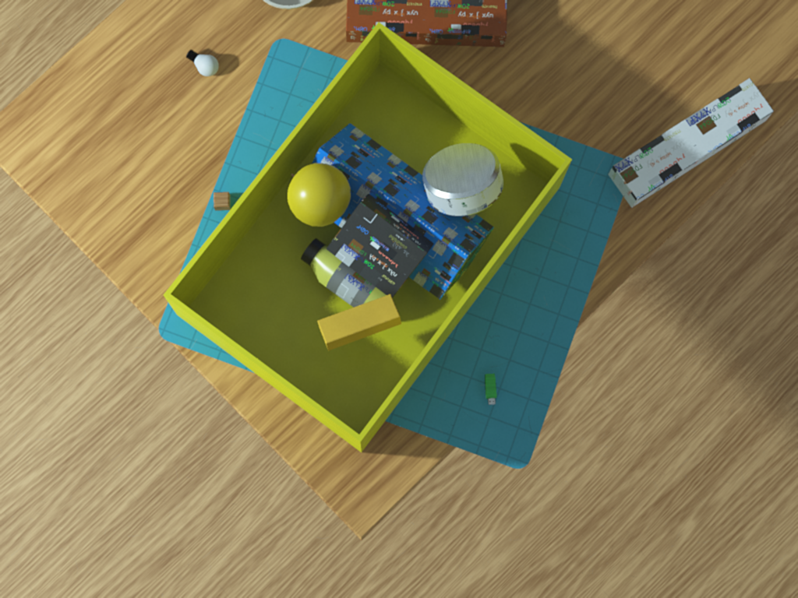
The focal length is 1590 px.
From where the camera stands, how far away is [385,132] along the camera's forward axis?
6.037 ft

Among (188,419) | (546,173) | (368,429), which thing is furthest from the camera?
(188,419)

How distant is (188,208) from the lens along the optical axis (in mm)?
1824

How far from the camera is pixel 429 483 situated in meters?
2.544

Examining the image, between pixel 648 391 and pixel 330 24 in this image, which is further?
pixel 648 391

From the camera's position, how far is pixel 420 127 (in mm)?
1842

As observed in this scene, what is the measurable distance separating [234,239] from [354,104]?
21.7 centimetres

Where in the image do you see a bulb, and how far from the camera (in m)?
[203, 63], 1.831 m

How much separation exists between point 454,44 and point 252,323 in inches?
15.88

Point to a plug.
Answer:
(490, 388)

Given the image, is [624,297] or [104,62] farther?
[624,297]

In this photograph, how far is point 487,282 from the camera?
179.1 cm

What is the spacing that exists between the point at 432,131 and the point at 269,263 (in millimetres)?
243

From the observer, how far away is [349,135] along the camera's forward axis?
177.0 centimetres

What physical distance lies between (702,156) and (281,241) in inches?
19.16

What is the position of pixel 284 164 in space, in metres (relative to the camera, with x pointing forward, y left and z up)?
(1.762, 0.126, 0.149)

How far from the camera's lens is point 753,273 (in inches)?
103.00

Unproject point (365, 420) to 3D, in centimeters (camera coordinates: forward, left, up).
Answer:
(177.7, 3.8, -13.5)

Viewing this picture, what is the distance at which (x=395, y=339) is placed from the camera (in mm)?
1795
